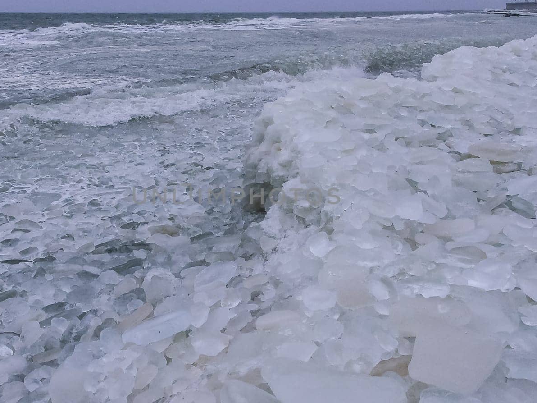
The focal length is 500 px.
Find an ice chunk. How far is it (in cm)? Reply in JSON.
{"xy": [454, 358], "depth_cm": 160.1}
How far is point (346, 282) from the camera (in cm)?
204.1
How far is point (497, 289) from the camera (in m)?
1.91
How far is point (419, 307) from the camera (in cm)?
185.4
